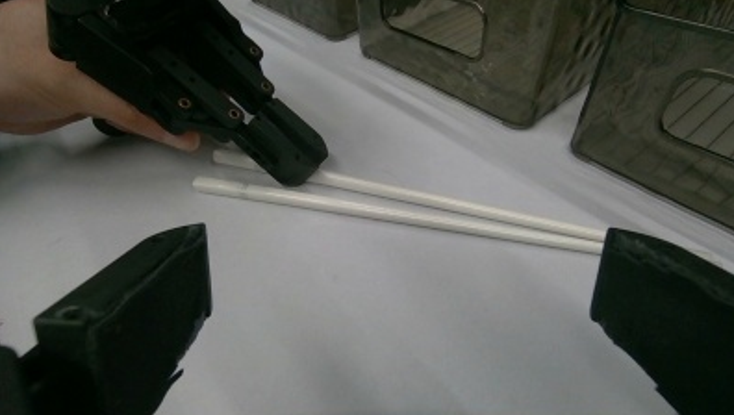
Taking depth into account, what's the distance between the surface at x=620, y=388 and the surface at x=551, y=241?
A. 6.1cm
B. 11.8cm
Answer: A
Now find how far the surface at x=697, y=264 is from the surface at x=340, y=158.
A. 8.5cm
B. 12.3cm
C. 26.0cm
D. 17.9cm
Answer: D
Need the closer of the surface at x=19, y=310 and the surface at x=697, y=264 to the camera.
A. the surface at x=697, y=264
B. the surface at x=19, y=310
Answer: A
